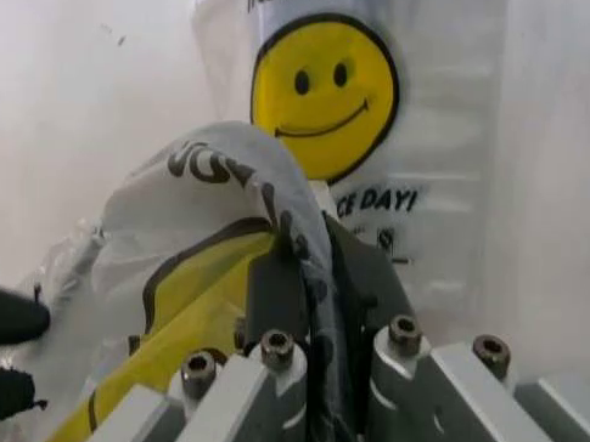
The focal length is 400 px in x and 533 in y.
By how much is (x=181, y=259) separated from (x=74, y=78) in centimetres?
41.1

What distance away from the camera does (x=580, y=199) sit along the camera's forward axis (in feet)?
1.273

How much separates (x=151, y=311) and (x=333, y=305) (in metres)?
0.090

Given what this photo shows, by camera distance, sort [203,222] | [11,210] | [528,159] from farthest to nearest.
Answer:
[11,210]
[528,159]
[203,222]

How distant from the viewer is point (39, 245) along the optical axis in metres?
0.584

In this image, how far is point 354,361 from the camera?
0.097 m

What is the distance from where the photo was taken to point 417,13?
34.3cm

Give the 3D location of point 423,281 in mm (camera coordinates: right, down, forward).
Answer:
(135, 48, 427)

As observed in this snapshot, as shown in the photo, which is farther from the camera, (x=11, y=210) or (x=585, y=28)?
(x=11, y=210)

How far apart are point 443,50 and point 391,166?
0.303 feet

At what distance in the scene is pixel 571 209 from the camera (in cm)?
39.3

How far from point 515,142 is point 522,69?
0.050 meters

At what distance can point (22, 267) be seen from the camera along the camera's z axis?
0.612 metres

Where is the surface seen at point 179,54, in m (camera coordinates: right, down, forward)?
(-0.127, -0.137, 0.426)

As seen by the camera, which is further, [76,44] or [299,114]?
[76,44]

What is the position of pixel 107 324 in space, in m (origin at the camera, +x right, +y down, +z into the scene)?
(-0.093, 0.038, 0.186)

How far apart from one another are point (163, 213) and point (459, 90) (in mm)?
287

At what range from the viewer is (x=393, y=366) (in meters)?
0.085

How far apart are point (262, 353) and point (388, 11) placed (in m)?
0.324

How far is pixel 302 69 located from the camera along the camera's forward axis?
13.49 inches

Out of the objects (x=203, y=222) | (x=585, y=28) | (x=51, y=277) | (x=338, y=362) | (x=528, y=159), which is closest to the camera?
(x=338, y=362)

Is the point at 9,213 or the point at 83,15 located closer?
the point at 83,15

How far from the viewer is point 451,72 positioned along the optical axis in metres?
0.350
